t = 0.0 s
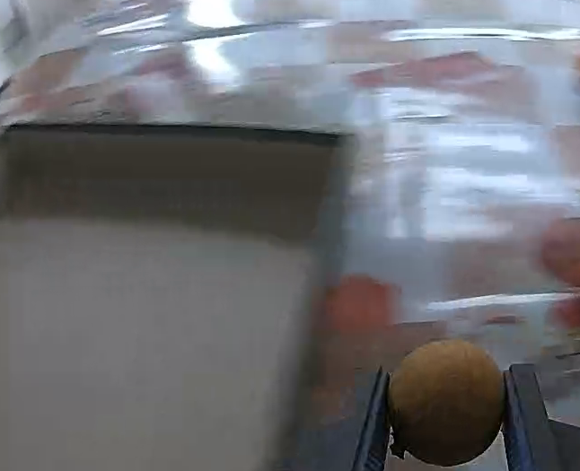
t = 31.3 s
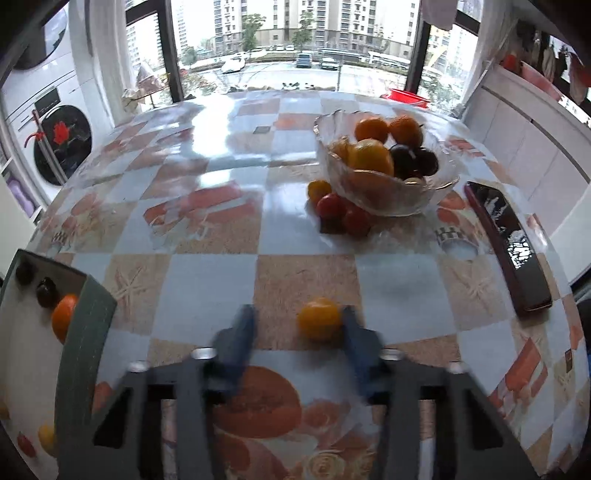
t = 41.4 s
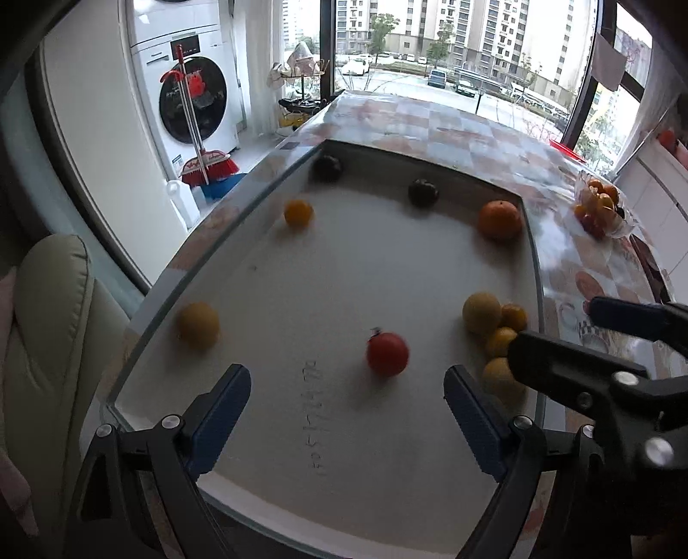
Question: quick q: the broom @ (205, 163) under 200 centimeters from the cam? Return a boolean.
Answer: True

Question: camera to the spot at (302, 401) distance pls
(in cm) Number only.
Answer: 13.1

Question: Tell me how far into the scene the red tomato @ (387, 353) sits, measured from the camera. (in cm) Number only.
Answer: 12.8

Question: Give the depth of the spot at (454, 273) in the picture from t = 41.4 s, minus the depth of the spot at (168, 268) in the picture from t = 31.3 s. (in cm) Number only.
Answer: 4.3

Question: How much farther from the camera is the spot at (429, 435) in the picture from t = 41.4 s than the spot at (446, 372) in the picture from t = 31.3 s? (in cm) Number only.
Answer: 5.9

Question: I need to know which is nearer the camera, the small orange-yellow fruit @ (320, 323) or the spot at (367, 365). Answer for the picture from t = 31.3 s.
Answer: spot at (367, 365)

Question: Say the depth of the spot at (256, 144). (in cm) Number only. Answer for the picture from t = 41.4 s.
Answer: 145.9

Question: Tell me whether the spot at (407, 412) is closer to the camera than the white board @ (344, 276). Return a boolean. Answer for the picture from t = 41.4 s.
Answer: True

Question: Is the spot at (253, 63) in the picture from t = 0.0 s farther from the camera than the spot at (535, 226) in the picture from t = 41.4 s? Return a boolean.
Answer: True

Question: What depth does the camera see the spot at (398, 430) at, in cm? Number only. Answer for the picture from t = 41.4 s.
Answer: 12.4

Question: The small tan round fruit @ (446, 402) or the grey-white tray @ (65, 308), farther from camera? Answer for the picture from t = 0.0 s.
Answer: grey-white tray

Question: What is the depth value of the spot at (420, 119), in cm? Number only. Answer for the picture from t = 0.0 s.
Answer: 29.5

